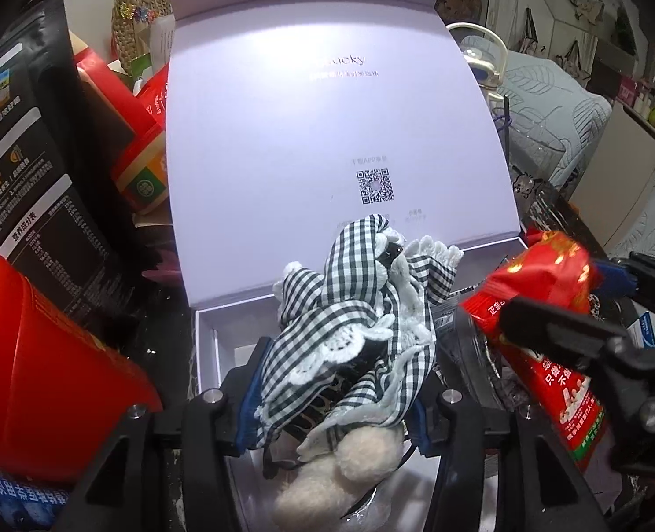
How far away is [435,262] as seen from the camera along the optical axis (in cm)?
10.4

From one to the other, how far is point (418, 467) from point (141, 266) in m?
0.239

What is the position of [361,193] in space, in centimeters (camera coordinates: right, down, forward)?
(1.8, -3.9, 14.1)

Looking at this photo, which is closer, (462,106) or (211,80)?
(211,80)

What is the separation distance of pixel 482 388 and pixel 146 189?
22.4 centimetres

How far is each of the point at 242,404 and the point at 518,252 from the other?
0.196 m

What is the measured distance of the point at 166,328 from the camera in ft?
0.610

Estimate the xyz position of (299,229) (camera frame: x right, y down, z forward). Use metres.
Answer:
(-0.014, -0.019, 0.137)

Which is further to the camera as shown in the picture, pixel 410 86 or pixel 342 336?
pixel 410 86

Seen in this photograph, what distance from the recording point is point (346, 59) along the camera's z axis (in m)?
0.137

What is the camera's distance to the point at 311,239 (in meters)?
0.138

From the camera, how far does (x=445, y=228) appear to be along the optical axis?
150 mm

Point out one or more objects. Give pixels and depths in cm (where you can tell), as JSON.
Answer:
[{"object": "open lilac box", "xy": [207, 346], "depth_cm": 13.1}, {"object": "black-and-white checked cloth toy", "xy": [357, 319], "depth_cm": 7.7}, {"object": "red canister", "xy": [44, 363]}]

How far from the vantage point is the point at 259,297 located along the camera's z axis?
0.445 ft

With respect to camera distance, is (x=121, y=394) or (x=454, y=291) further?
(x=454, y=291)

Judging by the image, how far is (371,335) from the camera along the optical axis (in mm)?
73

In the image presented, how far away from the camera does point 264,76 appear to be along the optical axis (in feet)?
0.427

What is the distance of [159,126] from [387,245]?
14.5 centimetres
